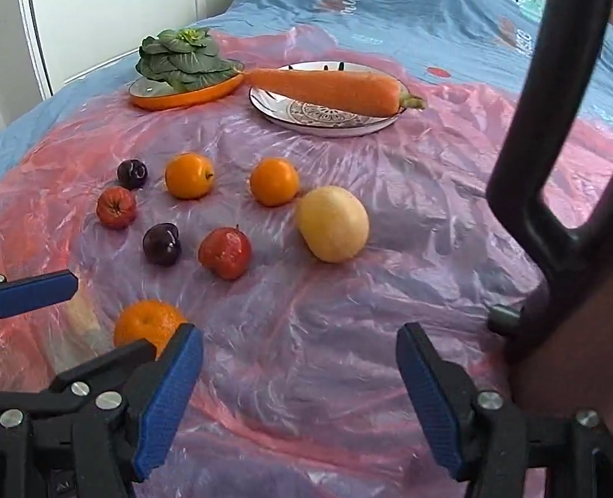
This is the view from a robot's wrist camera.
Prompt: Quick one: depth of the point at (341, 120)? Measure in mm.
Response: 370

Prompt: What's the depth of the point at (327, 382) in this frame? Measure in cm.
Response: 17.9

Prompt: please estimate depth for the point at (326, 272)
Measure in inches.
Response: 9.1

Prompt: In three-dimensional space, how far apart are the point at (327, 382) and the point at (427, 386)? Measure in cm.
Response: 9.4

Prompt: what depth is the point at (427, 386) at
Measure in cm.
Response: 9.2

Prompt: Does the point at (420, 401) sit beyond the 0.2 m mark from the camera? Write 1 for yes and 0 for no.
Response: 0

